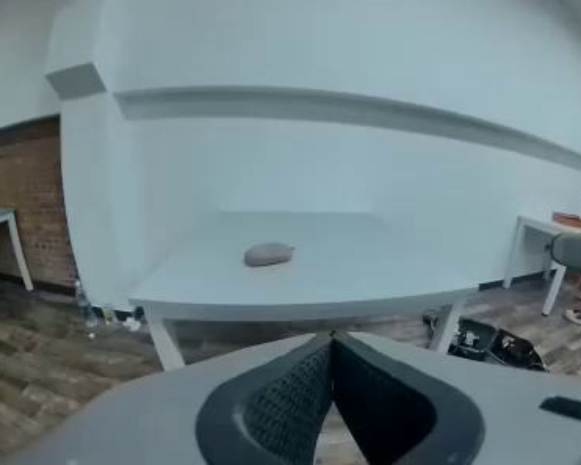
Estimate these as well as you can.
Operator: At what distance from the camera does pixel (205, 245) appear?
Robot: 95.8 cm
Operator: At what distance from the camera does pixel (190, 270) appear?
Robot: 75.1 cm
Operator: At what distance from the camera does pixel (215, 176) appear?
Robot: 146.1 cm
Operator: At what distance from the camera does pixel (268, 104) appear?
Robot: 132.3 cm
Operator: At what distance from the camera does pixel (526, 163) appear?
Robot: 146.4 cm
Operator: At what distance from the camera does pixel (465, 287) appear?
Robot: 61.6 cm
